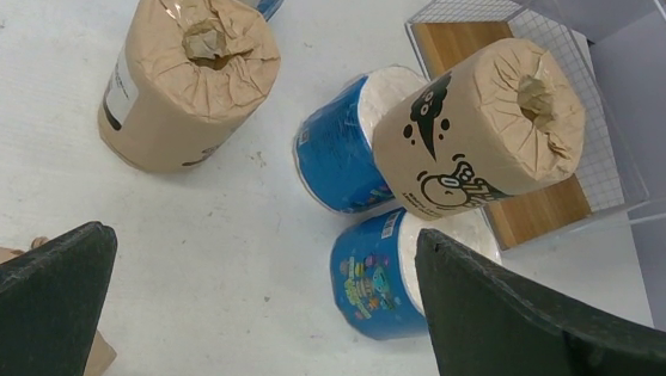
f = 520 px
Operator: What distance separates the printed brown roll at (481, 124) from the blue roll at (380, 275), in millimeters? Number only.
Robot: 151
Operator: what is distance of the printed brown roll at (481, 124) to the camera
I need it in millimeters. Number only.
Robot: 324
Operator: Quick one: the spot at pixel (19, 322) nearer the lens than the spot at pixel (205, 35)?
Robot: yes
Operator: Given 200 mm, is the blue roll at (380, 275) nearer the camera than that?
Robot: no
Operator: How far is the spot at pixel (227, 226) from me, looking through this camera, in millimeters? Number only.
Robot: 440
Operator: Give an estimate of the distance between the spot at pixel (32, 152) and the spot at pixel (91, 28). I need it in millimeters. Number only.
Robot: 126
